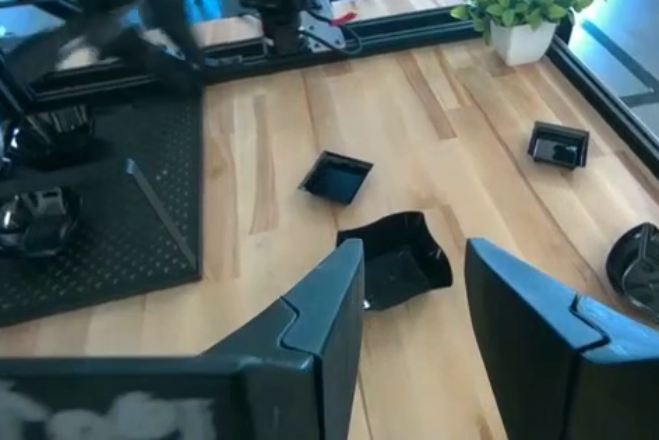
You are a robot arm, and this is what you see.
The crumpled plate located at (394, 261) lies roughly 33 centimetres from the fingertips.
